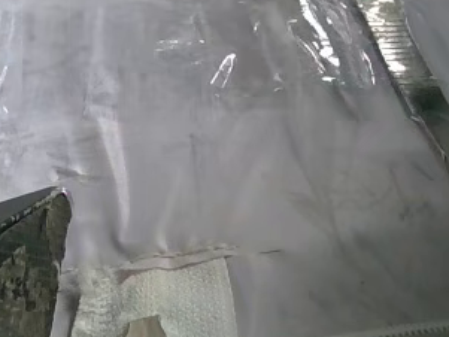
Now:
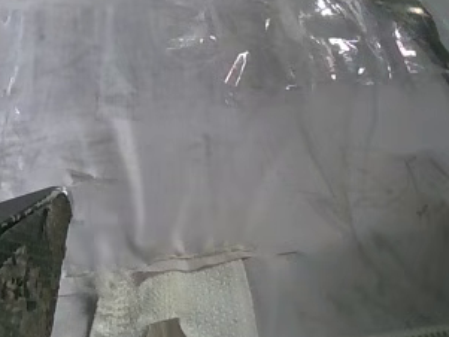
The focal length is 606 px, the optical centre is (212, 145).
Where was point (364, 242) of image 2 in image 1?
[346, 242]
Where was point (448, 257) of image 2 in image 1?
[429, 257]
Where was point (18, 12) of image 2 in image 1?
[9, 14]
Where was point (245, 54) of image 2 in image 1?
[232, 57]
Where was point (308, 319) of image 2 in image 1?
[289, 318]
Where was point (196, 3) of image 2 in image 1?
[185, 7]
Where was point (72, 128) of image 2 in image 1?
[59, 127]
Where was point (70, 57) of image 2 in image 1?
[60, 58]
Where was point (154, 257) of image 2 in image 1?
[137, 255]
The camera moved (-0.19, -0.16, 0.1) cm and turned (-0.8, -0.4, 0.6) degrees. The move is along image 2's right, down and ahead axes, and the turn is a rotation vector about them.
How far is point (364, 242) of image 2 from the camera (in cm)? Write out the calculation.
In image 1: (346, 242)
Lens distortion: small
Without the rotation = (346, 242) rotated by (0.8, 0.4, -0.6) degrees = (351, 232)
Shift in x = 351 - 364 = -13 px
Pixels from centre = 351 - 212 = 139 px
Depth = (focal length * move right - pixels from centre * move ahead) / shift = (606 * (-0.19) - 139 * 0.1) / (-13) = (-115.14 - 13.9) / (-13) = -129.04 / (-13) = 9.9 cm
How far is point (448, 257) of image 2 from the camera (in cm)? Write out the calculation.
In image 1: (429, 257)
Lens distortion: small
Without the rotation = (429, 257) rotated by (0.8, 0.4, -0.6) degrees = (434, 246)
Shift in x = 434 - 448 = -14 px
Pixels from centre = 434 - 212 = 222 px
Depth = (focal length * move right - pixels from centre * move ahead) / shift = (606 * (-0.19) - 222 * 0.1) / (-14) = (-115.14 - 22.2) / (-14) = -137.34 / (-14) = 9.8 cm
